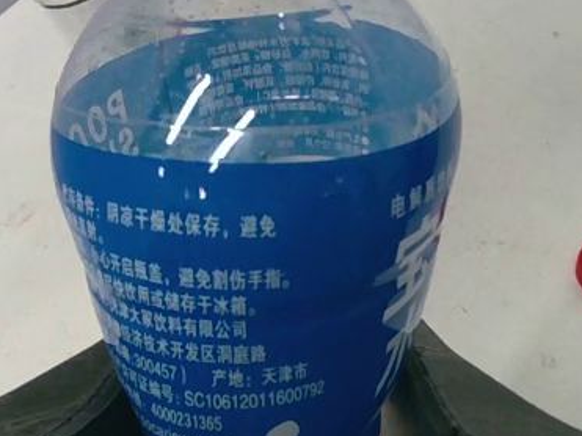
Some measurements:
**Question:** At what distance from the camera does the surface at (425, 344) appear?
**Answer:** The depth at the surface at (425, 344) is 10.9 cm.

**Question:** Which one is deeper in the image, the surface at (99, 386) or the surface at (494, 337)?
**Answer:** Between the surface at (494, 337) and the surface at (99, 386), the greater distance from the camera belongs to the surface at (494, 337).

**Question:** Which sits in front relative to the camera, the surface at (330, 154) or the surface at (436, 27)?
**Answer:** The surface at (330, 154) and the surface at (436, 27) differ in depth, and the closer of them is the surface at (330, 154).

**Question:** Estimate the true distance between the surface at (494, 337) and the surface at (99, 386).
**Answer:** The real-world distance between the surface at (494, 337) and the surface at (99, 386) is approximately 25.6 cm.

